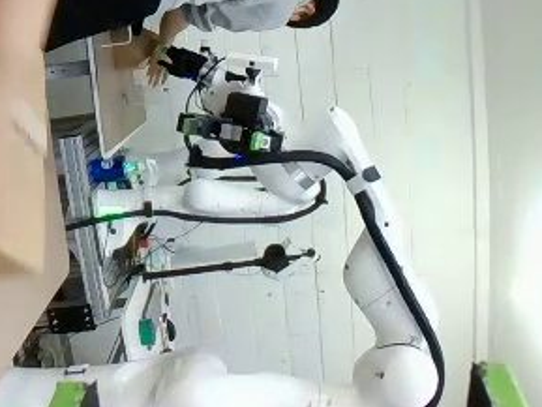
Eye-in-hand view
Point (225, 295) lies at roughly 3.638 meters from the camera.
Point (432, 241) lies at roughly 3.683 meters from the camera.
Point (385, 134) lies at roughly 3.518 meters from the camera.
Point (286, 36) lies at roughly 3.360 meters from the camera.
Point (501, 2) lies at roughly 3.056 meters from the camera.
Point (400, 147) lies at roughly 3.543 meters from the camera.
